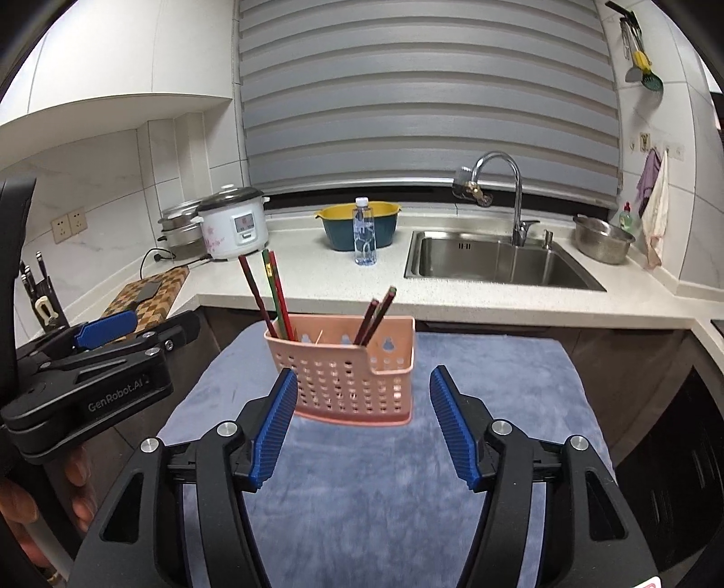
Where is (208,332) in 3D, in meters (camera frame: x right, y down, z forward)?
(-0.475, 0.087, 0.761)

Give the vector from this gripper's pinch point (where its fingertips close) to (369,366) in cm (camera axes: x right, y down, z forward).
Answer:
(0.5, 3.6, 19.4)

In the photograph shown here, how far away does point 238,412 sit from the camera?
1.332 feet

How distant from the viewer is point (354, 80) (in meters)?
0.837

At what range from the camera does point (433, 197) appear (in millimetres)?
1067

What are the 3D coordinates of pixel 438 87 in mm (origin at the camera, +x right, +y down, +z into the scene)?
(279, -816, 795)

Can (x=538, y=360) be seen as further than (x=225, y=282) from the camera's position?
No

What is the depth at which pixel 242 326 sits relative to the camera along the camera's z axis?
0.726 meters

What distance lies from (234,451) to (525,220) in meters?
1.085

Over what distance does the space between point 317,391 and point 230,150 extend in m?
1.198

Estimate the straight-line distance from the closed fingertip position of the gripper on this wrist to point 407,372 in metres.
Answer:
0.209

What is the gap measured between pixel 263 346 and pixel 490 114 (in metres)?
1.092

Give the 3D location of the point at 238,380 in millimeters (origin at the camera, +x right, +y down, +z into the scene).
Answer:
(-233, 142, 471)

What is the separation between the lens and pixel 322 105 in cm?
91.3

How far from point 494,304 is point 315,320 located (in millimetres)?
379

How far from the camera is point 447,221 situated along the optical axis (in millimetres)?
1015

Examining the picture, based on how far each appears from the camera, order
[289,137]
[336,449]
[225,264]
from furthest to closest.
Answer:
1. [289,137]
2. [225,264]
3. [336,449]

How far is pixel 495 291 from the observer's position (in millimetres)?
588

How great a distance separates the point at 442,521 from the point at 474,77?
125.3cm

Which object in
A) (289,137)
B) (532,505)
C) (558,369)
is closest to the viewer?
(532,505)

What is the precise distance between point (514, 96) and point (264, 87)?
1.031 m

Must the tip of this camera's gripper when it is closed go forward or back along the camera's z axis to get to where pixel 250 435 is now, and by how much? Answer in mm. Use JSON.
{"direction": "back", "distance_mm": 48}

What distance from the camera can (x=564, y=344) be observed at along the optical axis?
21.45 inches

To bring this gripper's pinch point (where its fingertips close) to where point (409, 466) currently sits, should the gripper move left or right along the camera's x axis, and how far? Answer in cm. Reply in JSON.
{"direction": "right", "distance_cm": 5.6}

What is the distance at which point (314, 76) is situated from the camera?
0.847 metres

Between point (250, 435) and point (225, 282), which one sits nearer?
point (250, 435)

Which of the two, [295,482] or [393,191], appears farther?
[393,191]
